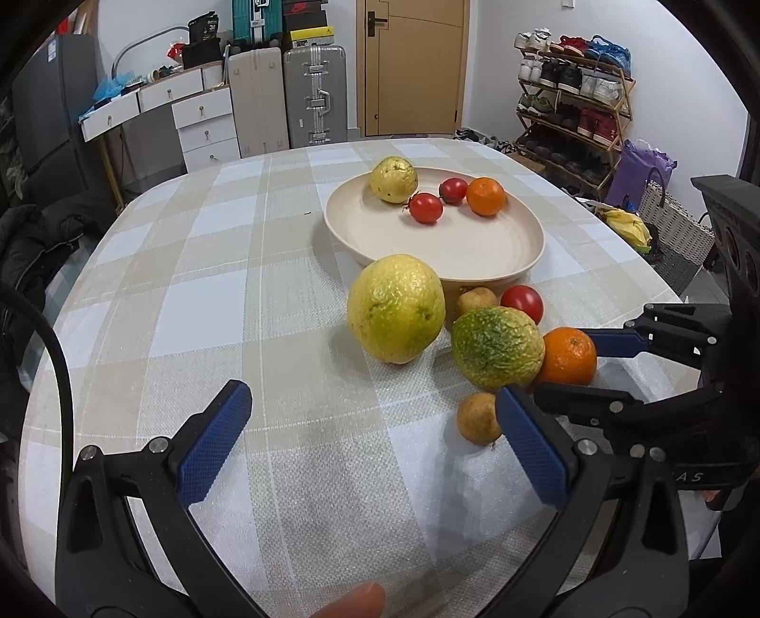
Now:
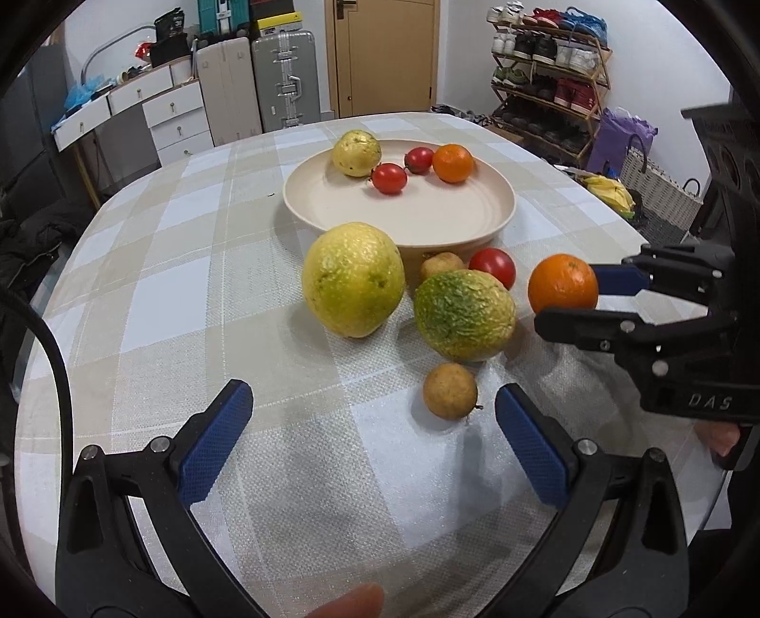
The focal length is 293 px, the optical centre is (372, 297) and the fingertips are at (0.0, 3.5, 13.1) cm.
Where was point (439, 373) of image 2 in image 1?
[474, 402]
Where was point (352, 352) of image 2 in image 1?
[390, 376]
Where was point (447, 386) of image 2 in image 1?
[481, 414]
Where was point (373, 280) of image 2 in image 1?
[420, 312]
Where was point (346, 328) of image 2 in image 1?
[390, 355]
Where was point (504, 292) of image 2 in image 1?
[535, 330]
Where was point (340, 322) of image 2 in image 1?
[386, 349]
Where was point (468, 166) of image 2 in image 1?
[500, 201]
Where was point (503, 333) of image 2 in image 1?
[533, 367]
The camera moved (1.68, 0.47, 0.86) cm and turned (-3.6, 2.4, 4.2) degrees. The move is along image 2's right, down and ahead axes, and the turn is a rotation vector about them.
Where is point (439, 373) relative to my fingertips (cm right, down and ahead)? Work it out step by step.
In image 1: (474, 402)
Lens distortion: too large to triangulate
Estimated depth ~ 12.1 cm
Right of the camera ~ 2.9 cm
Down from the camera ~ 3.3 cm
Offset = (right, down, depth) - fingertips = (2.9, 3.3, 12.1) - (0.0, 3.5, 13.1) = (2.9, -0.2, -1.0) cm
If I closed now, would that point be between the fingertips? maybe
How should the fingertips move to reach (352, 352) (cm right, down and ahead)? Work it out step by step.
In image 1: (390, 376)
Lens distortion: small
Corrected for the turn = (390, 376) rotated by (3.6, -2.4, -4.2) degrees = (383, 355)
Shift in x = 383 - 352 = 31 px
Pixels from centre = 383 - 372 = 11 px
Depth = (focal length * move right - pixels from centre * move ahead) / shift = (293 * 1.68 - 11 * 0.86) / 31 = (492.24 - 9.46) / 31 = 482.78 / 31 = 15.6 cm
Right of the camera = (x - centre x) * depth / focal length = (352 - 372) * 15.6 / 293 = -1.1 cm
Down from the camera = (y - centre y) * depth / focal length = (352 - 297) * 15.6 / 293 = 2.9 cm
Offset = (right, down, depth) - fingertips = (-1.1, 2.9, 15.6) - (0.0, 3.5, 13.1) = (-1.1, -0.6, 2.5) cm
If I closed now, would that point be between the fingertips? no
